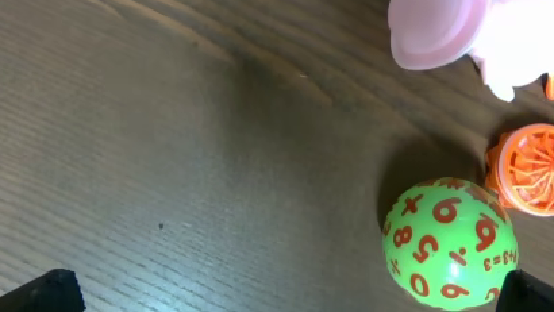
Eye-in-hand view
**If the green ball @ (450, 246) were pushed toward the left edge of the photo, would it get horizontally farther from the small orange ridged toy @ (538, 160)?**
yes

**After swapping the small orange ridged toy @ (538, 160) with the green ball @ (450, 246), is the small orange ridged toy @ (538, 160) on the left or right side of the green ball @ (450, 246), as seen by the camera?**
left

